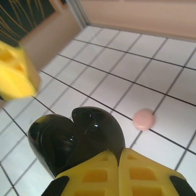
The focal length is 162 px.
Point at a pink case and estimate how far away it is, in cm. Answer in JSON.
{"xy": [143, 119], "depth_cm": 36.7}
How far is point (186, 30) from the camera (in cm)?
49.1
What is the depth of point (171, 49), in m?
0.48
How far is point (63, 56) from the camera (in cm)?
66.3
